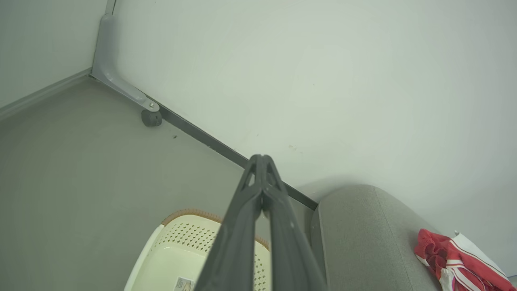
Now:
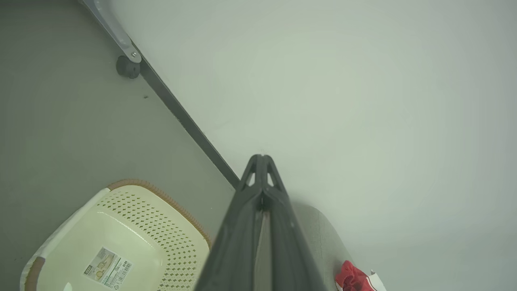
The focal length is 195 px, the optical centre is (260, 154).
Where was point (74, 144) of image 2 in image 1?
[130, 196]
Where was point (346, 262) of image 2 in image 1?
[421, 230]
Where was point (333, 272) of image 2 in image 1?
[409, 245]
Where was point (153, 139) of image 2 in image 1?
[191, 170]
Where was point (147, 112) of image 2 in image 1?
[179, 149]
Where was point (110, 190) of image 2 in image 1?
[165, 225]
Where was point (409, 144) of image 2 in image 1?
[449, 81]
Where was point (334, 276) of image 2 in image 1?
[413, 249]
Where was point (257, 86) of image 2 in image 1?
[264, 87]
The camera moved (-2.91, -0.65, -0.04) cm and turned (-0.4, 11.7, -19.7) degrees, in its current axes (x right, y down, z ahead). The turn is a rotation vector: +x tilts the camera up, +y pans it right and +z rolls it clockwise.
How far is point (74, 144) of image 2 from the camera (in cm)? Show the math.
Same point in image 1: (130, 196)
Lens distortion: too large to triangulate
Depth by eye ≈ 40.6 cm
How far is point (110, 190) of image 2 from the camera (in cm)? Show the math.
Same point in image 1: (165, 225)
Lens distortion: too large to triangulate
Depth by eye ≈ 30.6 cm
